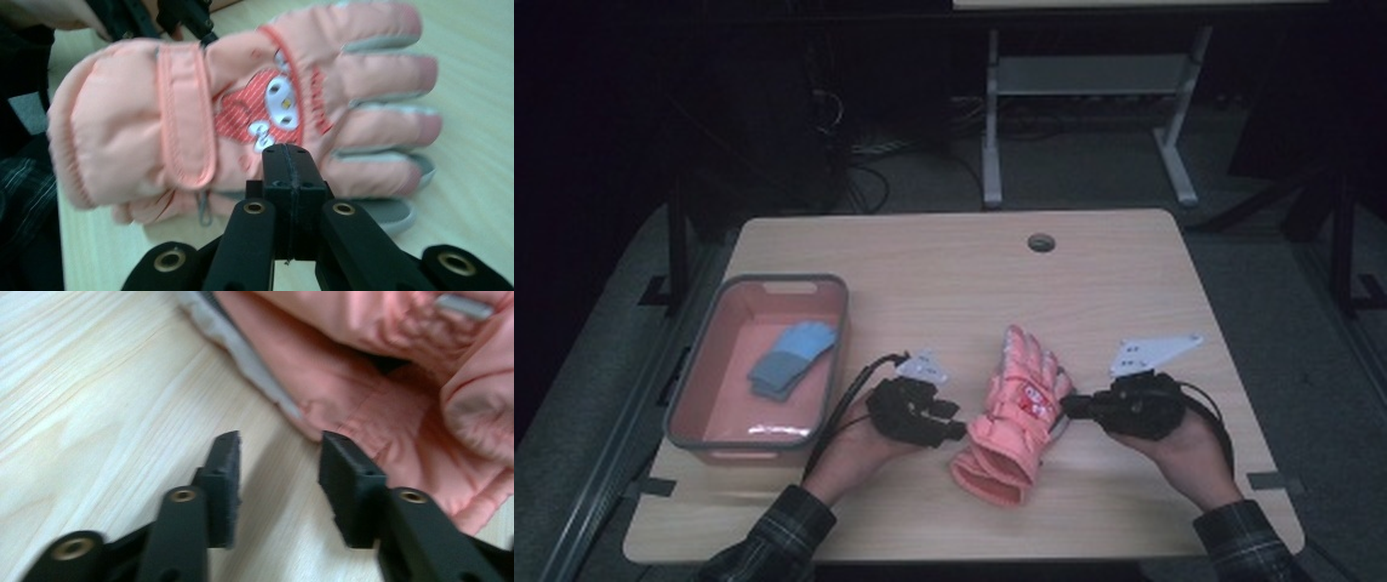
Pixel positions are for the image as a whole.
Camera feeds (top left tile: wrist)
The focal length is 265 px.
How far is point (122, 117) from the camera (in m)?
0.096
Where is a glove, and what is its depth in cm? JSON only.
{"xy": [201, 115], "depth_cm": 9.7}
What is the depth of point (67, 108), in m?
0.097
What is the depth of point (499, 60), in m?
0.234
